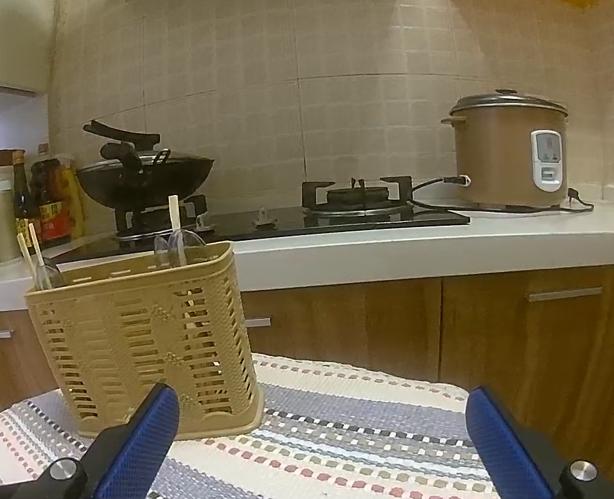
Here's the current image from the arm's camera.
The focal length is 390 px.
How far is pixel (349, 340) from where the picture was taken in mm? Answer in JSON.
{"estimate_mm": 503}
What is the distance between the camera and pixel (517, 304) in mm? Answer in JSON.
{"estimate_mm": 485}
Which of pixel (305, 220) and pixel (246, 193) is at the greater distance from the camera? Answer in JSON.
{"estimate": "pixel (246, 193)"}
From pixel (464, 194), how far is pixel (517, 304) in mm? Answer in JSON.
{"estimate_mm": 363}
Now find how far pixel (305, 220) is from pixel (10, 243). [mm] Answer in JSON.
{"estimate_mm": 693}
Could you estimate how far pixel (464, 194) is from the camera in mm? Answer in JSON.
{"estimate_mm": 785}
Is pixel (270, 79) out past 2000 millimeters from the camera? Answer in JSON.
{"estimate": false}
Report the point-to-point distance between pixel (270, 79) and pixel (349, 340). [mm] Answer in JSON.
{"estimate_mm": 778}
